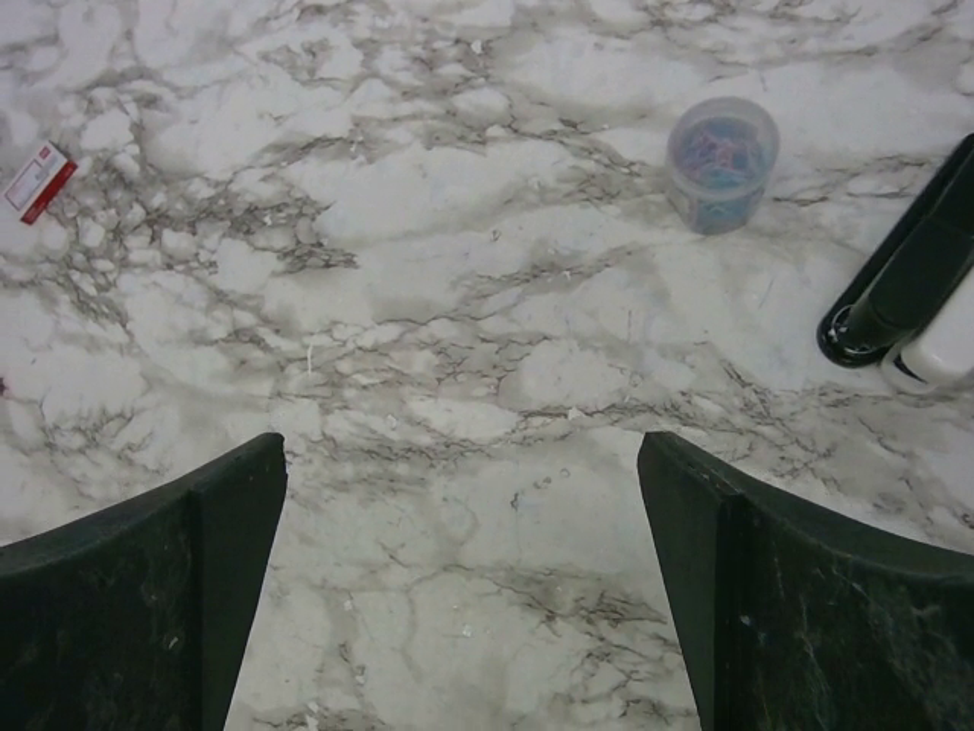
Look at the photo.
Query: How far left or right should I steer the arm to line up with the marble? In centimetres, please.
Result: Left 7.4 cm.
Query: Moving forward 20 cm along where it's aimed, does the hand stay short of the marble? Write 1 for yes and 0 for no.
Result: 1
